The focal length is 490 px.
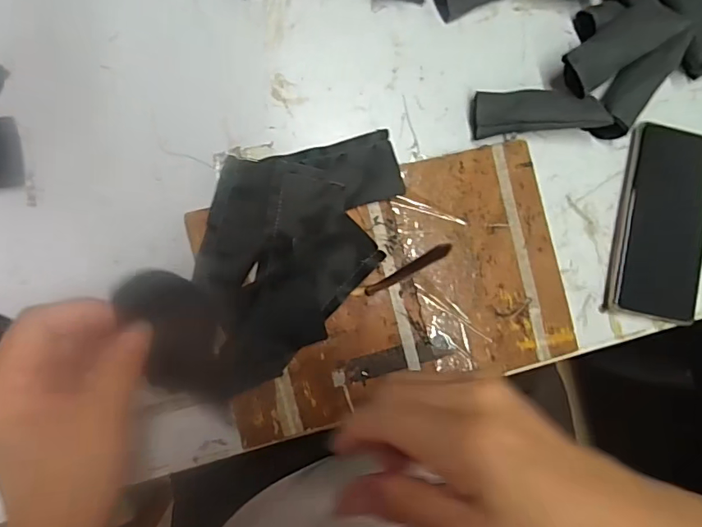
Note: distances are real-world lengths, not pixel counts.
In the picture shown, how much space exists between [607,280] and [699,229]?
0.310ft

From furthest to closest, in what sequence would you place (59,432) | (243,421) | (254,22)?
(254,22) > (243,421) > (59,432)

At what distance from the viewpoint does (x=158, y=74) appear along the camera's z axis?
0.382m

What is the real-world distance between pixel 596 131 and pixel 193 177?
32.9 cm

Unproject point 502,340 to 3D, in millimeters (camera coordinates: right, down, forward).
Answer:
(120, 61, 378)

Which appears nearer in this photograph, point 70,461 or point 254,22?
point 70,461

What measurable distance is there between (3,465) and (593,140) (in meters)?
0.446

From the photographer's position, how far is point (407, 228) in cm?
38.0

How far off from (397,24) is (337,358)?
271mm

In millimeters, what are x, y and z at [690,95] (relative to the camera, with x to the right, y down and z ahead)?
(300, -146, 426)

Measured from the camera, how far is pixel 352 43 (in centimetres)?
40.1

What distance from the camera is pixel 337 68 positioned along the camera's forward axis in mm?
398

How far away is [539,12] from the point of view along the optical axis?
1.364ft

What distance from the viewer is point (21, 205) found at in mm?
370

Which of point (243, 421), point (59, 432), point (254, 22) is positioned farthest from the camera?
point (254, 22)

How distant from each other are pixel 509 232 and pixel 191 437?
289 millimetres

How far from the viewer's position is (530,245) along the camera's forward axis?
0.389 m

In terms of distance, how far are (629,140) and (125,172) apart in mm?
407

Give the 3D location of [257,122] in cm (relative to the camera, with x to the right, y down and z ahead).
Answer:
(-7.1, -10.7, 38.7)

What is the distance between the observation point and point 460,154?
392mm

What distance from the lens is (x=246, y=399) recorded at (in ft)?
1.175

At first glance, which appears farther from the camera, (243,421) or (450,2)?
(450,2)

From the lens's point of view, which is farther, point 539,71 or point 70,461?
point 539,71
